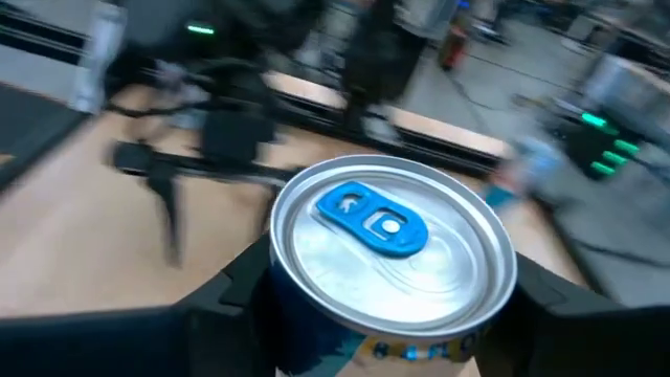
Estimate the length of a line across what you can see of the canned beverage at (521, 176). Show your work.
Physical size ≈ 5.2 cm
Endpoints: (507, 159), (531, 188)
Apparent size = √((531 - 507)² + (188 - 159)²) = 38 px
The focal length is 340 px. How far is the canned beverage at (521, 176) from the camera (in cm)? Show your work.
Distance = focal length × physical size / apparent size = 340 × 5.2 / 38 = 46.5 cm
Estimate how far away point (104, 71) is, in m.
0.456
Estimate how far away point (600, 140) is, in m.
2.952
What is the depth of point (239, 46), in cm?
26.3
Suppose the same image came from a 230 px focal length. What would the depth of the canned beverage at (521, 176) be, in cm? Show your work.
Distance = focal length × physical size / apparent size = 230 × 5.2 / 38 = 31.5 cm
